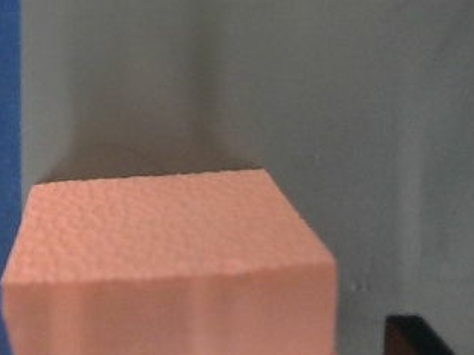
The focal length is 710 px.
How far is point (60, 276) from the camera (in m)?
0.124
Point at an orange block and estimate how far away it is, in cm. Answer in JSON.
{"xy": [169, 301], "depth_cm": 12.3}
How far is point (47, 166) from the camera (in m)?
0.177
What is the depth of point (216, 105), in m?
0.176
